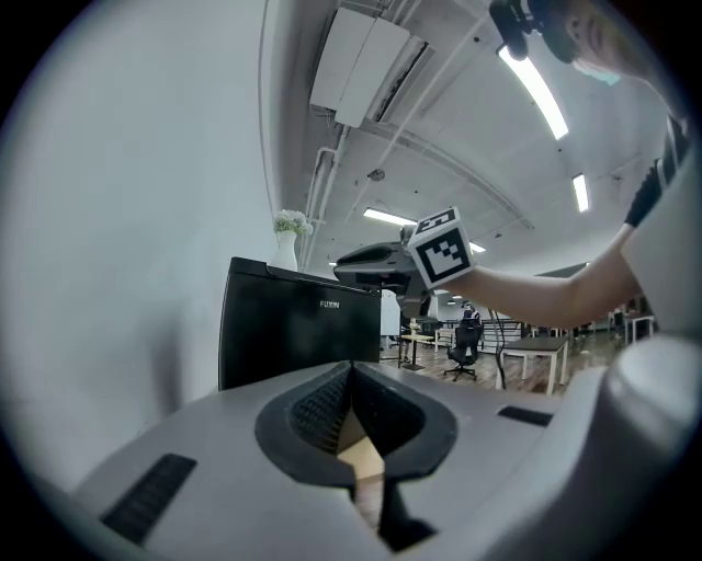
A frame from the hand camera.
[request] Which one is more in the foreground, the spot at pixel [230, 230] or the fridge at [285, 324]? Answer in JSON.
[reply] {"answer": "fridge at [285, 324]"}
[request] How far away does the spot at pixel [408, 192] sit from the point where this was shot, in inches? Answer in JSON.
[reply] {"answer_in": 121.9}
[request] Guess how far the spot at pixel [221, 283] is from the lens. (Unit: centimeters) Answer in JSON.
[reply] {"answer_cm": 69.2}
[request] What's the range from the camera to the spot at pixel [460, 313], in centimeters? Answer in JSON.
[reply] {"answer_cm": 507.0}
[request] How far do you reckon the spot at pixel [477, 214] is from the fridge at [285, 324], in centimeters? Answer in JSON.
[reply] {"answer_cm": 482.1}
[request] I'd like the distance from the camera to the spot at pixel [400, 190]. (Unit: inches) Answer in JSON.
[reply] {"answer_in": 120.4}
